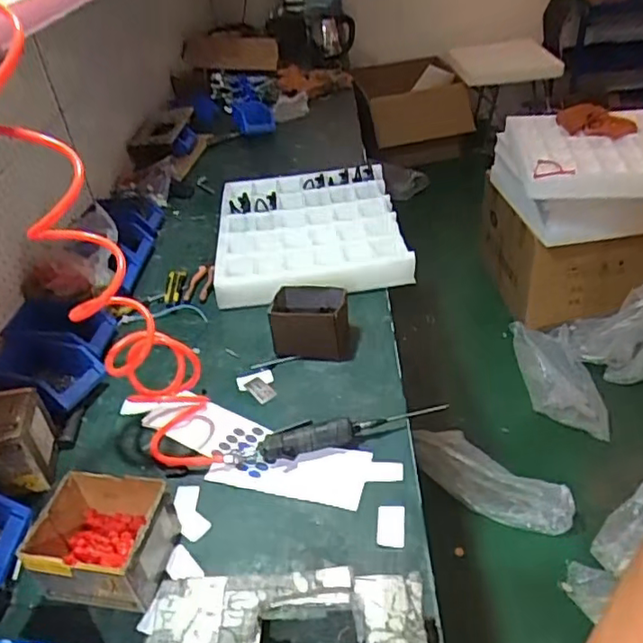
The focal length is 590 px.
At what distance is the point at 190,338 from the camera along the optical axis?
3.911ft

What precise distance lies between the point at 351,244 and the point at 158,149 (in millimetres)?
687

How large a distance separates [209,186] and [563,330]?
1416mm

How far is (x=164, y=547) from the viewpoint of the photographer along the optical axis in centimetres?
82.1

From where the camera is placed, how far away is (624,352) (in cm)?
207.5

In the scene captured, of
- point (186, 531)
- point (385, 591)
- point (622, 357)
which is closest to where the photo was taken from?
point (385, 591)

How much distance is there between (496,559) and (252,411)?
960 millimetres

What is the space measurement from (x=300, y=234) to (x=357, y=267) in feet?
0.535

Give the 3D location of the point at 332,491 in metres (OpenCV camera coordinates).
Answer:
(0.017, 0.255, 0.889)

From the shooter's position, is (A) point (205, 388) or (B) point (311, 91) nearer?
(A) point (205, 388)

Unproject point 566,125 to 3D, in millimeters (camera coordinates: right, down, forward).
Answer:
(893, -715, 2162)

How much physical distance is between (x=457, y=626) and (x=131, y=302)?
4.043 ft

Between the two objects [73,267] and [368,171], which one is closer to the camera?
[73,267]

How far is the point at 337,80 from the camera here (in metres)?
2.400

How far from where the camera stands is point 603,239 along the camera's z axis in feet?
6.708

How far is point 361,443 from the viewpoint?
944 mm

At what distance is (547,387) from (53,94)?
1702 mm

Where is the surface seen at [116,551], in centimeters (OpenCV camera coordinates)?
(-28.1, 31.6, 81.3)

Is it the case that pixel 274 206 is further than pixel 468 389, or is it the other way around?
pixel 468 389

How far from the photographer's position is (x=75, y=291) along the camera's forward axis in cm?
112.3

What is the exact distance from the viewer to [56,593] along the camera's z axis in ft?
2.495

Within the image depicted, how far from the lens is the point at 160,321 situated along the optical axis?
4.028ft

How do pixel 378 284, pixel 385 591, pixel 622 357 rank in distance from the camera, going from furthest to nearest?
pixel 622 357 > pixel 378 284 > pixel 385 591
